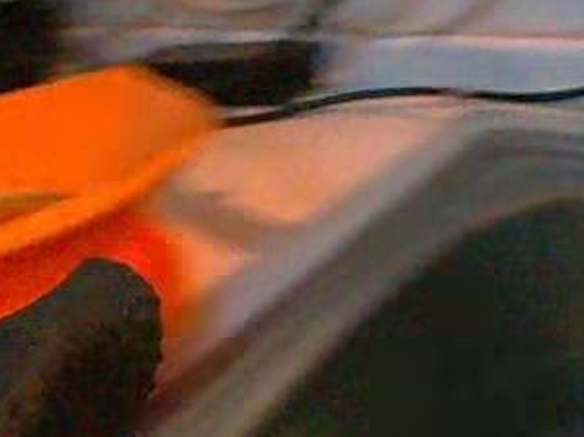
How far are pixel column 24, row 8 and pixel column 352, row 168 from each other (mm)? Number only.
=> 380
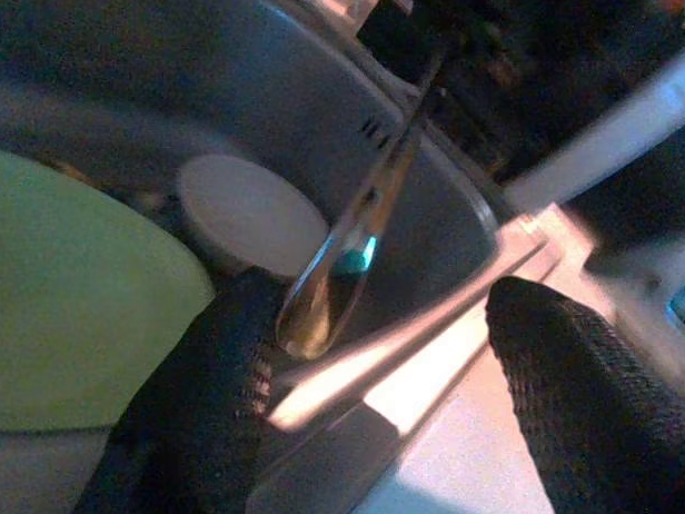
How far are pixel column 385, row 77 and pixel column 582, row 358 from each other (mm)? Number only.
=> 479
